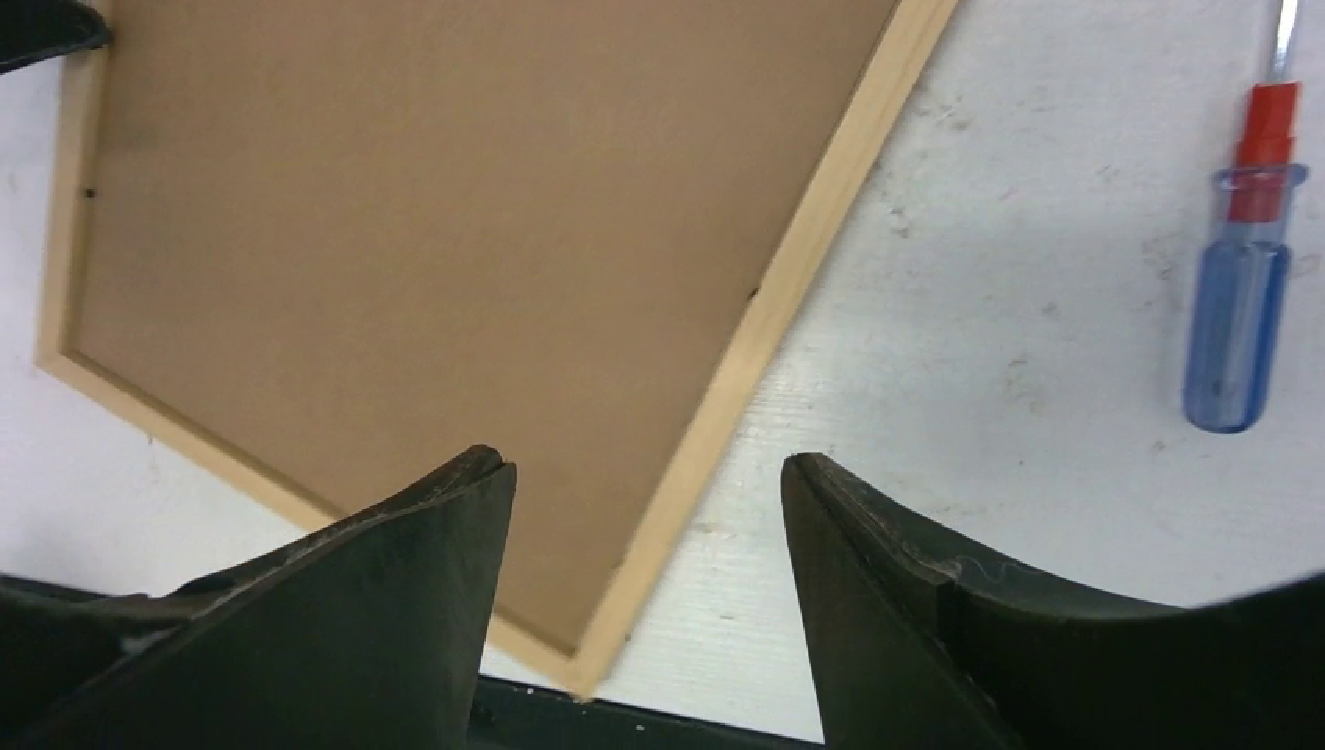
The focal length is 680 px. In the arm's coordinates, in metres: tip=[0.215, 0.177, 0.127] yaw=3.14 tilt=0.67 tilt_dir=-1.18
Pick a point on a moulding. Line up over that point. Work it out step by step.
Moulding: at (783, 313)
Spot straight below the gripper: (738, 344)
Error right in the image ≈ 0.016 m
Error up in the image ≈ 0.013 m
Image right, in the arm's axes = (cos(yaw), sin(yaw)) = (cos(3.14), sin(3.14)) = (-1.000, 0.002)
Image up, in the arm's axes = (-sin(yaw), cos(yaw)) = (-0.002, -1.000)
Move = error right · image right + error up · image up = 0.016 · (-1.000, 0.002) + 0.013 · (-0.002, -1.000) = (-0.016, -0.013) m
Goal = tip + move = (0.215, 0.177) + (-0.016, -0.013) = (0.199, 0.164) m
Distance to move = √((-0.016)² + (-0.013)²) = 0.021 m
Lined up before moving (within 0.02 m)? 0.021 ≥ 0.02, so no
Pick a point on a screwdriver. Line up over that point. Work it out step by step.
Screwdriver: at (1242, 313)
Spot straight below the gripper: (738, 344)
Error right in the image ≈ 0.157 m
Error up in the image ≈ 0.021 m
Image right, in the arm's axes = (cos(yaw), sin(yaw)) = (cos(3.14), sin(3.14)) = (-1.000, 0.002)
Image up, in the arm's axes = (-sin(yaw), cos(yaw)) = (-0.002, -1.000)
Move = error right · image right + error up · image up = 0.157 · (-1.000, 0.002) + 0.021 · (-0.002, -1.000) = (-0.157, -0.021) m
Goal = tip + move = (0.215, 0.177) + (-0.157, -0.021) = (0.058, 0.156) m
Distance to move = √((-0.157)² + (-0.021)²) = 0.158 m
Lined up before moving (within 0.02 m)? 0.158 ≥ 0.02, so no
